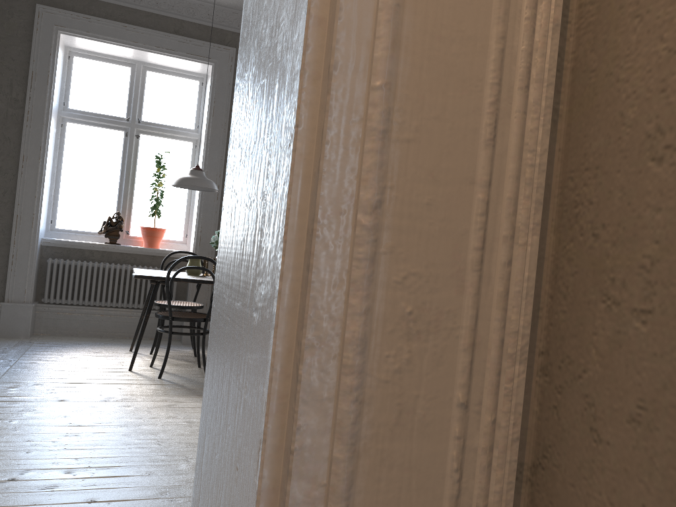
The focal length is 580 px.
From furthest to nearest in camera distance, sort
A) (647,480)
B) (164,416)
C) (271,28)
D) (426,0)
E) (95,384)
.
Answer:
(95,384), (164,416), (271,28), (426,0), (647,480)

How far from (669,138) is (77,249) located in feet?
19.5

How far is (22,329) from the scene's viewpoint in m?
5.20

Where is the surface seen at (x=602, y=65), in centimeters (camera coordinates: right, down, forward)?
(21, -16, 50)

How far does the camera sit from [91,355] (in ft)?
15.7

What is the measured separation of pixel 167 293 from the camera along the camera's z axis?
14.0 feet

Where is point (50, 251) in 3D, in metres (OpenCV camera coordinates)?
(-2.95, -0.02, 5.51)

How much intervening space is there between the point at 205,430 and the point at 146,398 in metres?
3.24

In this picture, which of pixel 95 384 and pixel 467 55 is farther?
pixel 95 384

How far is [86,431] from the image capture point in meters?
2.97

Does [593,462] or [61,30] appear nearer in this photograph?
[593,462]

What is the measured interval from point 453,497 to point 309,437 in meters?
0.13

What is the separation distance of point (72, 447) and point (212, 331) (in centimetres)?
244

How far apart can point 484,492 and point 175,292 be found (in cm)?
570

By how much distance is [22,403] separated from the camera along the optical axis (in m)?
3.32

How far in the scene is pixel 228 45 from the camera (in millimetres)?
5834

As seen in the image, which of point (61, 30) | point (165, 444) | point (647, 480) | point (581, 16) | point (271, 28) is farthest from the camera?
point (61, 30)

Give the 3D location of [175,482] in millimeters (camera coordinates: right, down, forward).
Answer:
(-787, 963, 2455)

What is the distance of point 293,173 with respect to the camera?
44 centimetres

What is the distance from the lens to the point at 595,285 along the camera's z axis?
1.59ft

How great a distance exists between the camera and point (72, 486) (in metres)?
2.32

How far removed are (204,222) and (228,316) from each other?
533 centimetres

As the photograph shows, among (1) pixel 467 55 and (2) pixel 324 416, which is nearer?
(2) pixel 324 416
